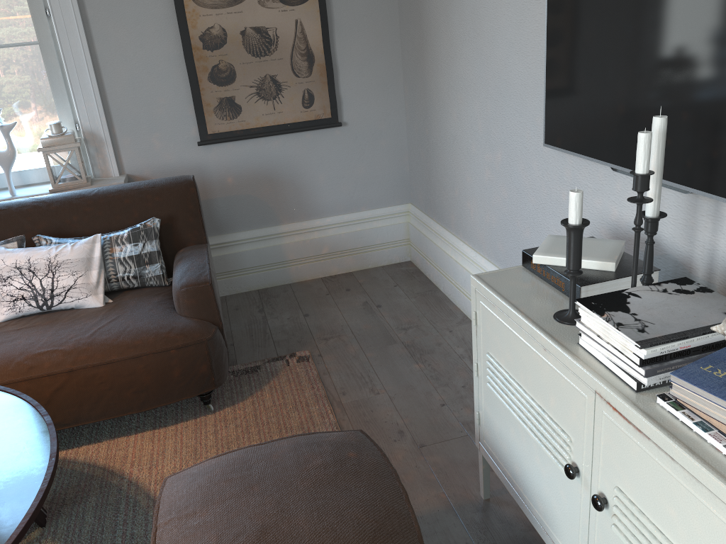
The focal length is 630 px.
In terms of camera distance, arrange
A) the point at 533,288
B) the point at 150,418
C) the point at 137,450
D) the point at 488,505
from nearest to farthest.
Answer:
the point at 533,288
the point at 488,505
the point at 137,450
the point at 150,418

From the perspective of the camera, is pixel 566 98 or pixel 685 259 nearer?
pixel 685 259

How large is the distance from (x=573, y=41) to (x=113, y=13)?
2.26 metres

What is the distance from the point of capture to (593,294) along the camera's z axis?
1483 millimetres

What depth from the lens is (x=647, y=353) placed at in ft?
3.62

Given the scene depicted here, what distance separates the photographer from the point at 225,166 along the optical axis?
3449mm

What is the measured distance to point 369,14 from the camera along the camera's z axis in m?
3.38

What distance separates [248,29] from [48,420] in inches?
87.7

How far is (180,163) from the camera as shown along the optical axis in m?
3.38

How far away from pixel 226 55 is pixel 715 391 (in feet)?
9.39

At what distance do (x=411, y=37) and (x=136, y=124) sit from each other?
150 cm

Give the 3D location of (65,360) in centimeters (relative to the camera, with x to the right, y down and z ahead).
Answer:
(-107, 33, 225)

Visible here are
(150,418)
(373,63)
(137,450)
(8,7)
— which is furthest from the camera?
(373,63)

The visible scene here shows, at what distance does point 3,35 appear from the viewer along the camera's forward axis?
3.01 m

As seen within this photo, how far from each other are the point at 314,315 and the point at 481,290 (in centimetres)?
176

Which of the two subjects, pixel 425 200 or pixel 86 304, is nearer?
pixel 86 304

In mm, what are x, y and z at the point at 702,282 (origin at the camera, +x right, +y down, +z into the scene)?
(863, 38, 1596)

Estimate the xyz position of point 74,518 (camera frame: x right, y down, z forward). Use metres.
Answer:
(-0.94, 0.82, 2.04)

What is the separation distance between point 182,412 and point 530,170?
1670mm

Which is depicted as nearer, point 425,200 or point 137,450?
point 137,450

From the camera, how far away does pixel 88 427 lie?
2526mm

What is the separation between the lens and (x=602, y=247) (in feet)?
5.28

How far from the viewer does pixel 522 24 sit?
220 centimetres
